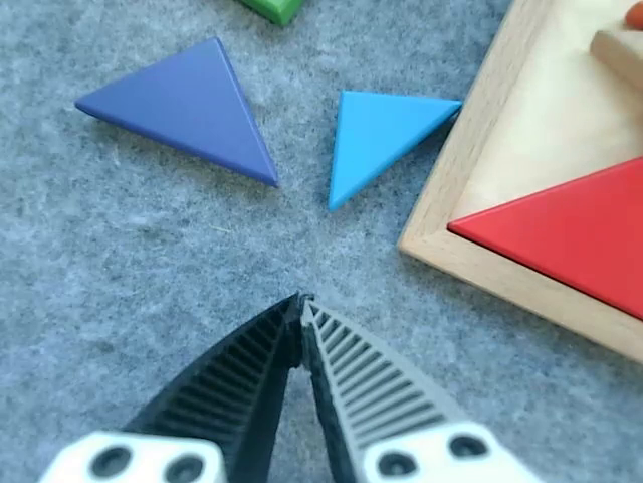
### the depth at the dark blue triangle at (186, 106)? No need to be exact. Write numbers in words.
thirteen centimetres

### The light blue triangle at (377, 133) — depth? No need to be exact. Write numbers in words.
thirteen centimetres

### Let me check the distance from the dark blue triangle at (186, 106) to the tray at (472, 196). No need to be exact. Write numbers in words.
eight centimetres

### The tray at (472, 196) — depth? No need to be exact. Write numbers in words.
thirteen centimetres

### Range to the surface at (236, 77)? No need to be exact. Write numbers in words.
fourteen centimetres

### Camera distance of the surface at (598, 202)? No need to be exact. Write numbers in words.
twelve centimetres

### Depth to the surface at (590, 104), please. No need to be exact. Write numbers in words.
thirteen centimetres

